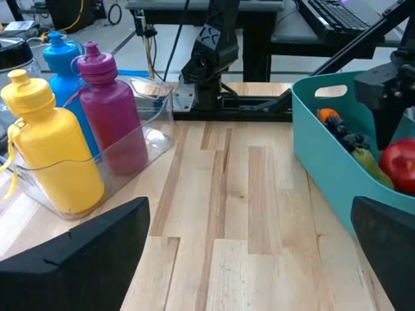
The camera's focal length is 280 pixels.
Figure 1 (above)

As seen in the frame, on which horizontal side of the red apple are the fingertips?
left
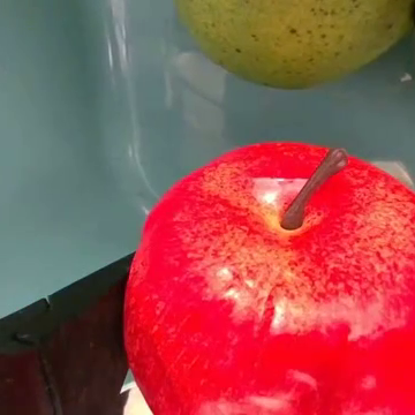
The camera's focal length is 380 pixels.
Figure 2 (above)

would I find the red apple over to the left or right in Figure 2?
right
